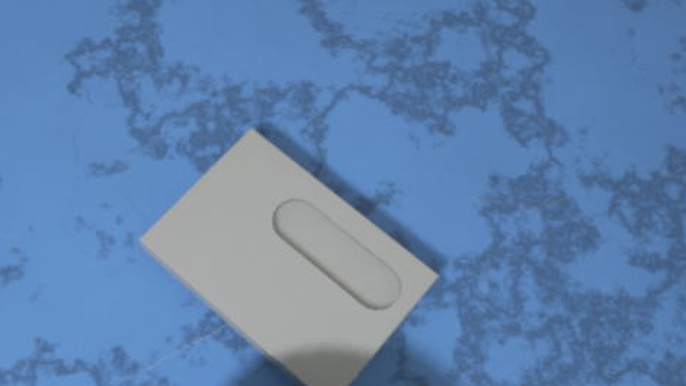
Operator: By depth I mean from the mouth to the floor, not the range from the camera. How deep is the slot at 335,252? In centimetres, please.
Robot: roughly 0.3 centimetres
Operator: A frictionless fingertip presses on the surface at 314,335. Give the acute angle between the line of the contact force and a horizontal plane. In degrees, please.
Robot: roughly 90 deg
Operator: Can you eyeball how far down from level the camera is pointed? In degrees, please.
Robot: roughly 66 deg
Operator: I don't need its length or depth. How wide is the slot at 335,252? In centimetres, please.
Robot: roughly 1.9 centimetres
